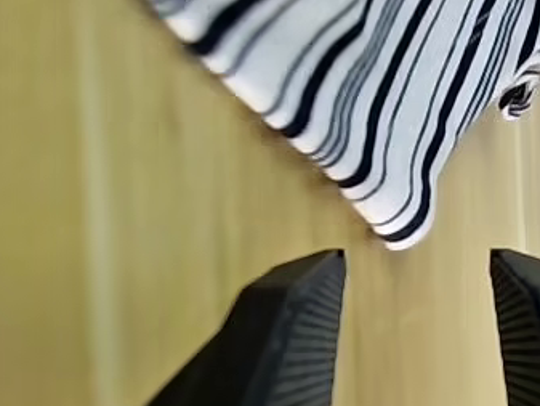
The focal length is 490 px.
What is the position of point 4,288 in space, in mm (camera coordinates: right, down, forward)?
(-48, 16, 101)

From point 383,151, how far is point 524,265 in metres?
0.090

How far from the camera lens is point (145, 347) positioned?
116 mm

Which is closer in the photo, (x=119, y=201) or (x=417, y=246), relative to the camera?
(x=119, y=201)

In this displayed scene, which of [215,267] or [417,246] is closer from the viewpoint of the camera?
[215,267]

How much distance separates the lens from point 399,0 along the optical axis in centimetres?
16.6

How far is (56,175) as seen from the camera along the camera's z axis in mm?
108

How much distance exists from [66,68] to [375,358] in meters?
0.126

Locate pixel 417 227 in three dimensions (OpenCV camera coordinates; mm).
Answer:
(55, 9, 177)

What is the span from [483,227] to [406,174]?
73 millimetres

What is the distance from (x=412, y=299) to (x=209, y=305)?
9.0cm

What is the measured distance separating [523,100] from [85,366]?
0.762 feet

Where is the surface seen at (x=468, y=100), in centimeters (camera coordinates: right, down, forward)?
(8.3, -4.4, 19.6)

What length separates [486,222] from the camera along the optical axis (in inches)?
8.62

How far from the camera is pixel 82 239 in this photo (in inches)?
4.30

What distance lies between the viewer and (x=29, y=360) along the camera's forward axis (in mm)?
103

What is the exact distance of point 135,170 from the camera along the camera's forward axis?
0.384 ft

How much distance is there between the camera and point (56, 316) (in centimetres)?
10.6

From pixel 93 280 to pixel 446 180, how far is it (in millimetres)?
139

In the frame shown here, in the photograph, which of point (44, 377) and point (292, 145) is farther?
point (292, 145)

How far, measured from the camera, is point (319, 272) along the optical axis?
81 millimetres
